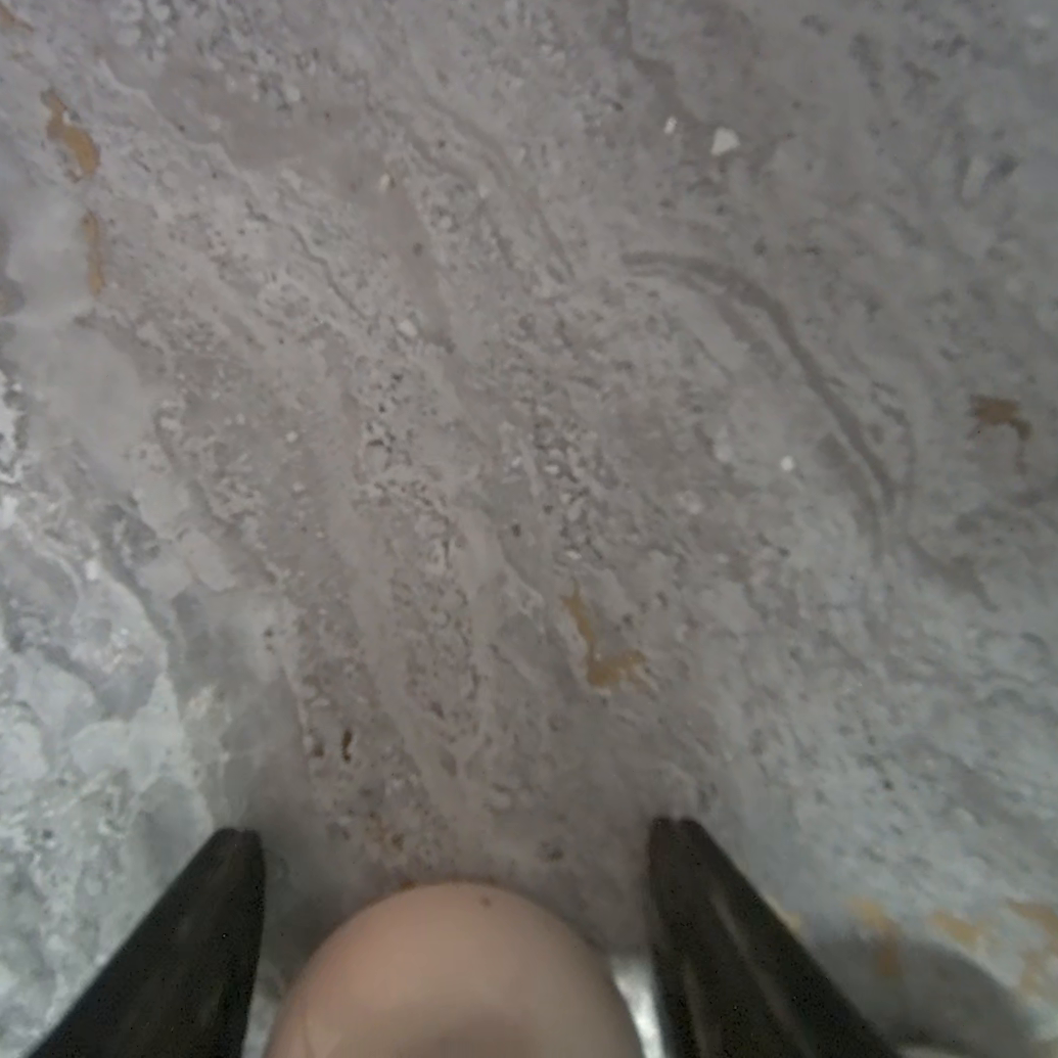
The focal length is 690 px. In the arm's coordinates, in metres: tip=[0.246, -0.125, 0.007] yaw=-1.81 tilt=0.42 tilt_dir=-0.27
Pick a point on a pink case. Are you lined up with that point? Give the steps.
Pink case: at (454, 978)
Spot straight below the gripper: (456, 847)
Error right in the picture ≈ -0.001 m
Error up in the picture ≈ -0.004 m
Picture right, in the arm's axes = (cos(yaw), sin(yaw)) = (cos(-1.81), sin(-1.81)) = (-0.237, -0.972)
Picture up, in the arm's axes = (-sin(yaw), cos(yaw)) = (0.972, -0.237)
Move = error right × picture right + error up × picture up = -0.001 × (-0.237, -0.972) + (-0.004) × (0.972, -0.237) = (-0.004, 0.002) m
Target = tip + move = (0.246, -0.125) + (-0.004, 0.002) = (0.242, -0.123) m
Distance to move = √((-0.004)² + 0.002²) = 0.004 m
Lined up (within 0.02 m)? 0.004 < 0.02, so yes
